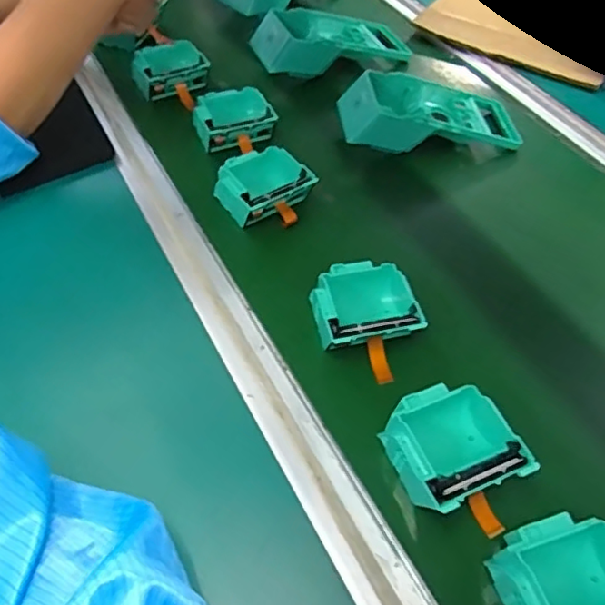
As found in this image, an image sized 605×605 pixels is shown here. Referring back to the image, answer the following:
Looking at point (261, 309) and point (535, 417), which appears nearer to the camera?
point (535, 417)

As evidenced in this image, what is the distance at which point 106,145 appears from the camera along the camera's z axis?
592 mm

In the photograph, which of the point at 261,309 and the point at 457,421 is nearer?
the point at 457,421

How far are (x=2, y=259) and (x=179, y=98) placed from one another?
27.4 centimetres

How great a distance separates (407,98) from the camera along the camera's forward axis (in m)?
0.630

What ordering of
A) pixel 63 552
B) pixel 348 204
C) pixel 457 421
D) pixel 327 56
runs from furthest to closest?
pixel 327 56 → pixel 348 204 → pixel 457 421 → pixel 63 552

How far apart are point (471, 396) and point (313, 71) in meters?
0.450

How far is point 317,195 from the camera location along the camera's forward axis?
563 millimetres

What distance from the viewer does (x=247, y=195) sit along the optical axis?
1.669 ft

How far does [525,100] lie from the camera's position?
2.194 ft

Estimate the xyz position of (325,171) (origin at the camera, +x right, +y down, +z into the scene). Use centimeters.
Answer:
(2.4, -13.5, 59.0)

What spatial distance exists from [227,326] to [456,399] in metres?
0.182

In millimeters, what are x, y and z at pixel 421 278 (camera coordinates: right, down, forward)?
(101, -20, 484)

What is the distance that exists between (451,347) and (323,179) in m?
0.227

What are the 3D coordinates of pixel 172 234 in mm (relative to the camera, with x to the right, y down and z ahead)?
(-118, -62, 522)

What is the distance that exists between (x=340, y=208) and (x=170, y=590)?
0.381m

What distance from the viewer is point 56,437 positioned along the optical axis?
0.437 meters

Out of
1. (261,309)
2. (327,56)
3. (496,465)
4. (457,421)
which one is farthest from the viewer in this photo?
(327,56)

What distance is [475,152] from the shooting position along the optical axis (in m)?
0.618

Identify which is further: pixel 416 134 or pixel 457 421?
pixel 416 134

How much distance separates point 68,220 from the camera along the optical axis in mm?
529

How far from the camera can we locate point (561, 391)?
437 millimetres

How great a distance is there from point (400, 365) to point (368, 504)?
113mm
